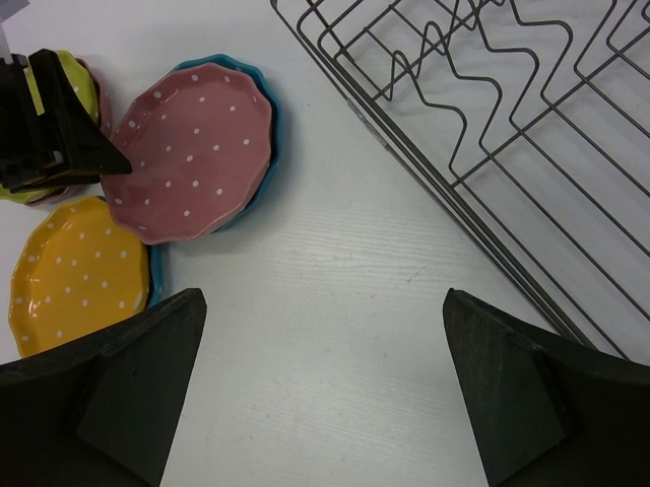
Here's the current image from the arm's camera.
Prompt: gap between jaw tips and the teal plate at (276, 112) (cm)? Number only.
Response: 28.8

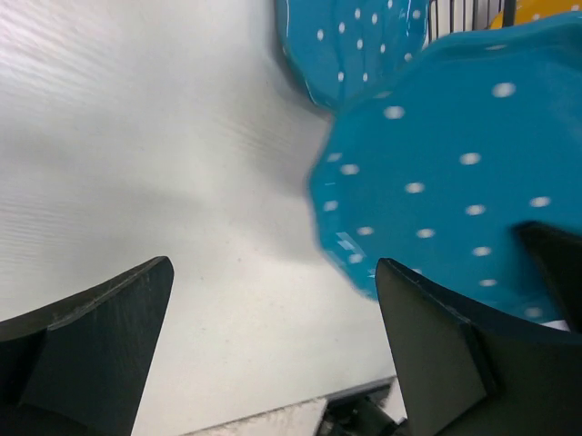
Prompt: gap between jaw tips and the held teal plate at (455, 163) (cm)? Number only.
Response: 11.6

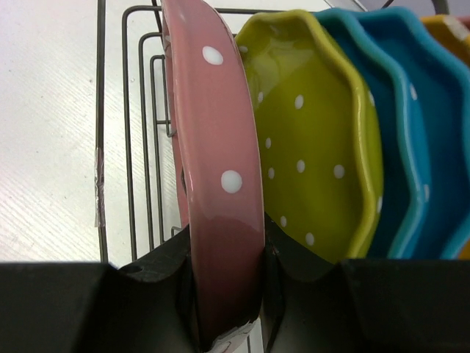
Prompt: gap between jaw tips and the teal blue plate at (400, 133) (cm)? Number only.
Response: 8.4

